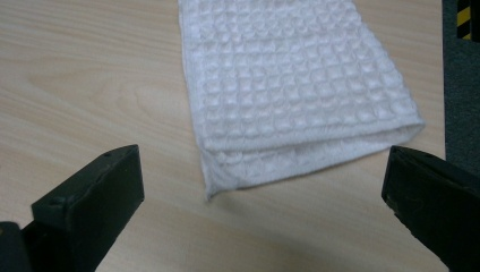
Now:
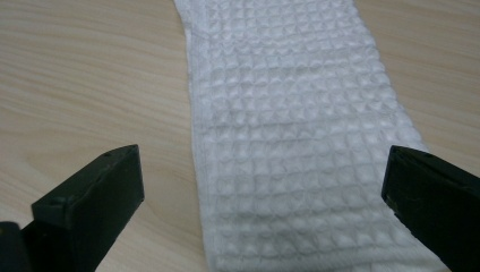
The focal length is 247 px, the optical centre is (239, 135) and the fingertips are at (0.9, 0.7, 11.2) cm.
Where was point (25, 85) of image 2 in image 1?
[26, 23]
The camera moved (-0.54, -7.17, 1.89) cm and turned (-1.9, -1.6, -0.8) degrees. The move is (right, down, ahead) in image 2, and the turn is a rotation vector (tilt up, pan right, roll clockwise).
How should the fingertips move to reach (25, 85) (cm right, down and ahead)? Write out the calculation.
Same point in image 1: (26, 23)
Lens distortion: small
With the camera's turn undone = (26, 23) rotated by (1.9, 1.6, 0.8) degrees = (36, 13)
Shift in y = 13 - 85 = -72 px
Pixels from centre = 13 - 135 = -122 px
Depth = (focal length * move down - pixels from centre * move ahead) / shift = (247 * (-7.17) - (-122) * 1.89) / (-72) = (-1770.99 - (-230.58)) / (-72) = -1540.41 / (-72) = 21.4 cm
Right of the camera ≈ -18.8 cm
Down from the camera ≈ -4.4 cm
Offset = (right, down, depth) - fingertips = (-18.8, -4.4, 21.4) - (0.9, 0.7, 11.2) = (-19.7, -5.1, 10.2) cm
Would closing now pinch that exact spot? no
